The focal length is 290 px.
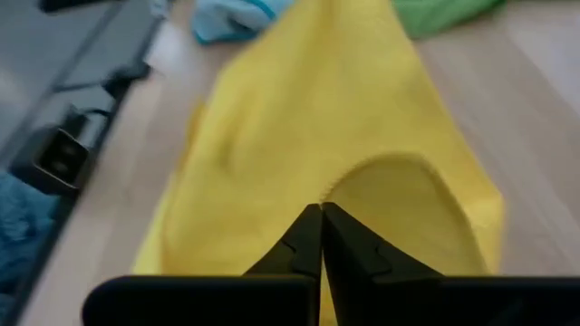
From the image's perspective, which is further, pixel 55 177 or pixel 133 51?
pixel 133 51

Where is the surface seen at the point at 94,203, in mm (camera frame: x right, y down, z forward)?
(-175, 34, 260)

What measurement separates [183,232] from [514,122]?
0.858ft

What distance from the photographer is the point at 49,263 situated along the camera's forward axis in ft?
0.762

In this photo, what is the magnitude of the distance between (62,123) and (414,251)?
0.305m

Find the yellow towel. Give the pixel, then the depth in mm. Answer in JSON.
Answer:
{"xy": [331, 188], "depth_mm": 195}

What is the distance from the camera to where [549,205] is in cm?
18.8

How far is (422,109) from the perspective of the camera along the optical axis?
0.194 m

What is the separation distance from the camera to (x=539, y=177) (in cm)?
20.0

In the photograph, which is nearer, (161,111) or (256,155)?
(256,155)

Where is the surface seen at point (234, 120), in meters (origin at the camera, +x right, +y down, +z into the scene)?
(-0.042, -0.033, 0.218)

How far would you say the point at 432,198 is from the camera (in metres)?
0.180

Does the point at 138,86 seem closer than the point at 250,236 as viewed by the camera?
No

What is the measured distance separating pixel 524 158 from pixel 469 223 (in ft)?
0.277

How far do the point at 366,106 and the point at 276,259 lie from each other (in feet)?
0.510

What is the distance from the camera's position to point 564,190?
19.2 centimetres

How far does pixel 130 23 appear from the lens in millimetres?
476

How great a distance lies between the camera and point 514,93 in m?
0.245
